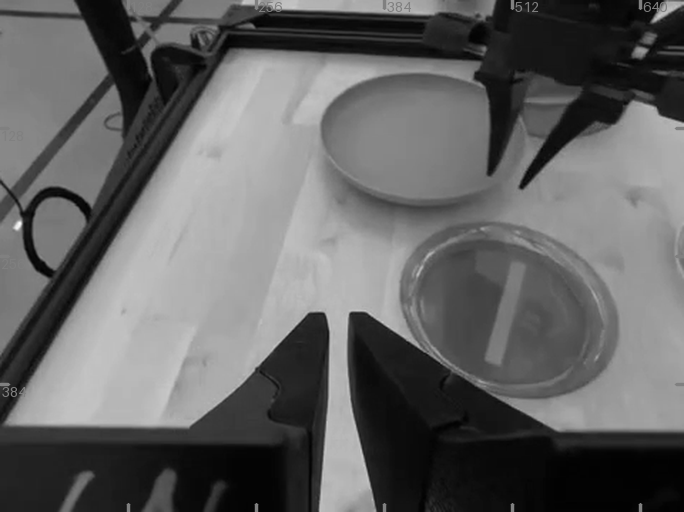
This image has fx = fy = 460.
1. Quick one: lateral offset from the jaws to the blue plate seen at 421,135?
It's 11.9 centimetres to the right.
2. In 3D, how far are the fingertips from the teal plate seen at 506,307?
Something like 29.3 centimetres.
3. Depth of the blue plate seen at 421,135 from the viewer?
Roughly 48.3 centimetres.
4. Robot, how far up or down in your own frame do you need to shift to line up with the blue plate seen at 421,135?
Approximately 1.4 centimetres up.
